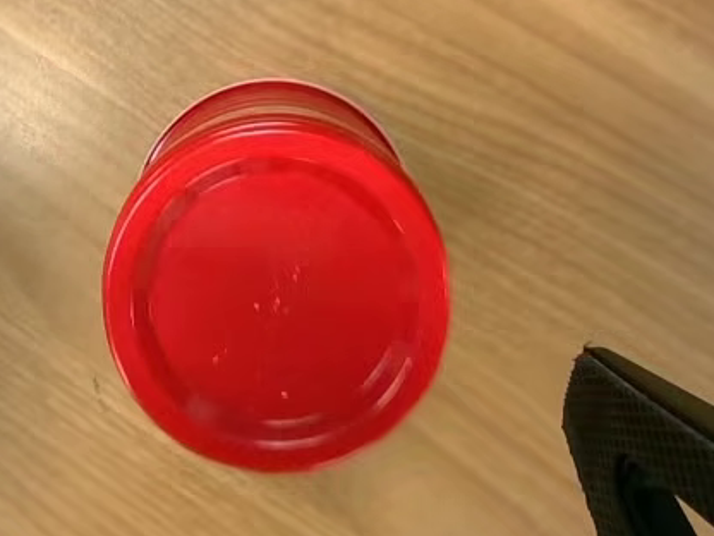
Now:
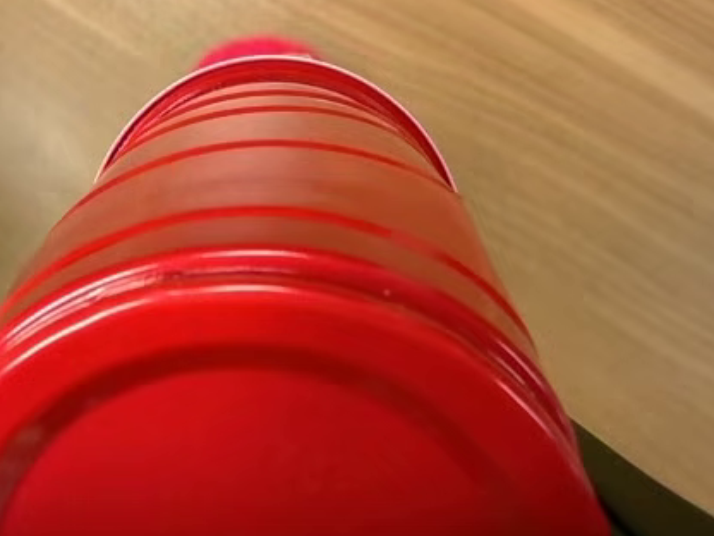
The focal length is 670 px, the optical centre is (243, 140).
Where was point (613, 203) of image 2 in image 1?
[689, 278]
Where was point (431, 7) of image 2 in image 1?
[472, 31]
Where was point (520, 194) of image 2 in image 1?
[575, 267]
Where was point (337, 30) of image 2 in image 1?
[352, 59]
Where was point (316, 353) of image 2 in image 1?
moved
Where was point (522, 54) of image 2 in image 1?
[584, 91]
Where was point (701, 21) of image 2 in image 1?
out of view
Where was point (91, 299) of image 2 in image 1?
moved
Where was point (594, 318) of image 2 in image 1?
hidden
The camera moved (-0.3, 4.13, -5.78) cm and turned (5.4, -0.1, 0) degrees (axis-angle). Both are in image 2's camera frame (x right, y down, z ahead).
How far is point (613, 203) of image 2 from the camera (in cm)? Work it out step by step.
Same point in image 1: (689, 278)
Lens distortion: too large to triangulate
Estimated depth ≈ 27.5 cm
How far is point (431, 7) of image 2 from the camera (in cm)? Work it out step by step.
Same point in image 1: (472, 31)
Lens distortion: small
Without the rotation = (472, 31) rotated by (-5.4, 0.1, 0) degrees = (471, 95)
Parallax in y = 95 - 7 = 88 px
Pixels from centre = 95 - 140 = -45 px
Depth = (focal length * move down - pixels from centre * move ahead) / parallax = (670 * 4.13 - (-45) * (-5.78)) / 88 = (2767.1 - 260.1) / 88 = 2507 / 88 = 28.5 cm
